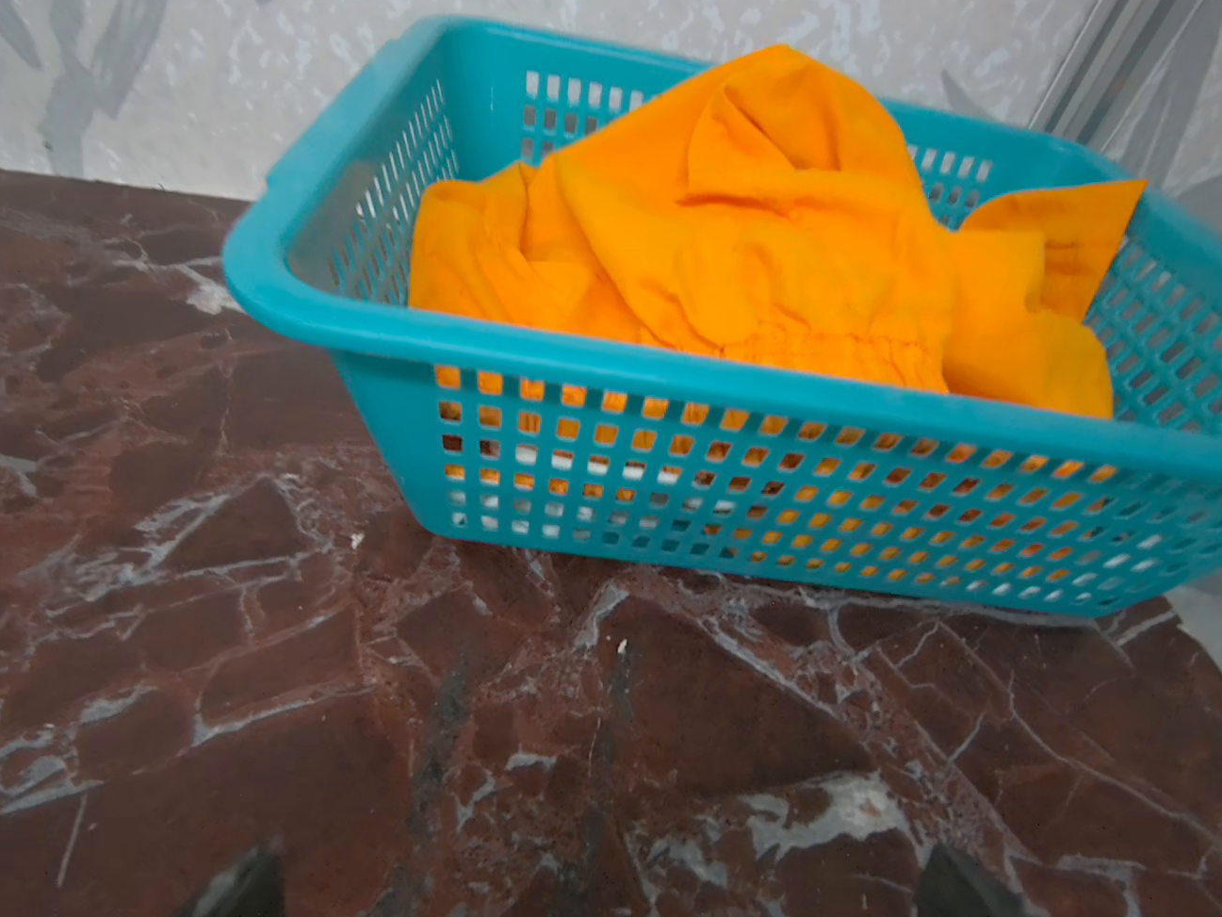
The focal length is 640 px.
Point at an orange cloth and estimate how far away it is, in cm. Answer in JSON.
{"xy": [777, 270], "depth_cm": 23.6}
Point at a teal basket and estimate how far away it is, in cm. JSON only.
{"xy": [557, 443], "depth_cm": 17.8}
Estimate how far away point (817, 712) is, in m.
0.21
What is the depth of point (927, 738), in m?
0.21
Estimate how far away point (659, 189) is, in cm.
32.2
